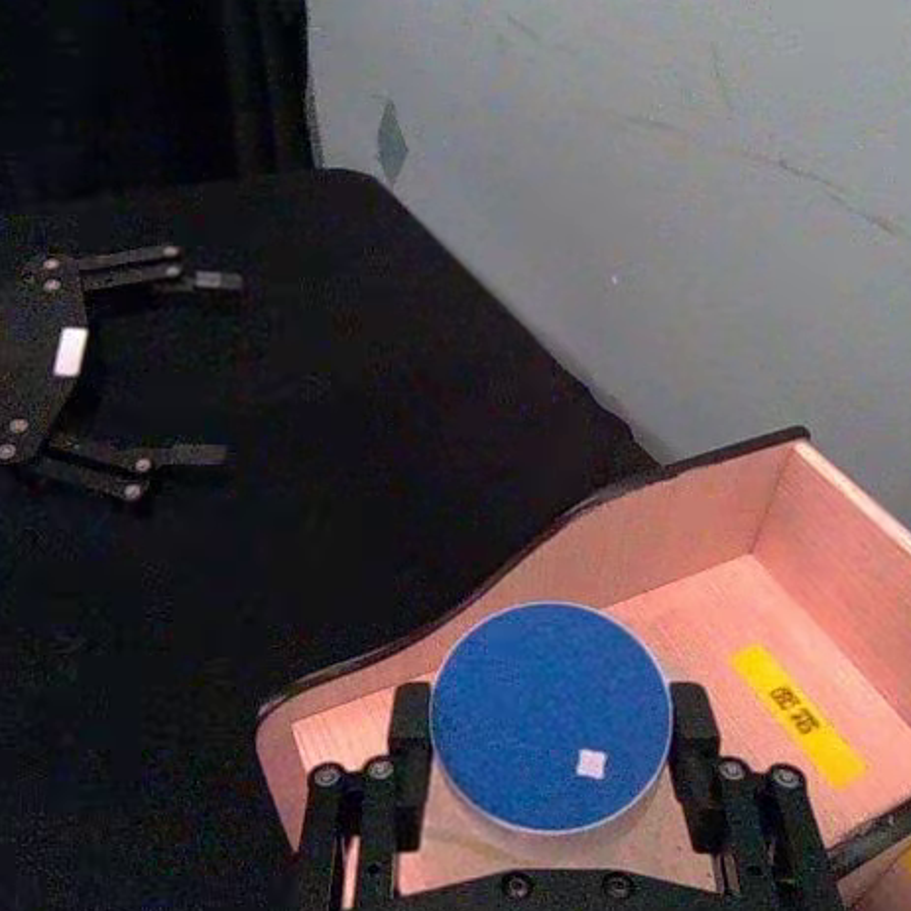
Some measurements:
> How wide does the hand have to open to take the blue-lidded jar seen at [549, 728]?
It's about 4.6 cm across.
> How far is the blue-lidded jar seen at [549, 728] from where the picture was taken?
That's 14.9 cm.
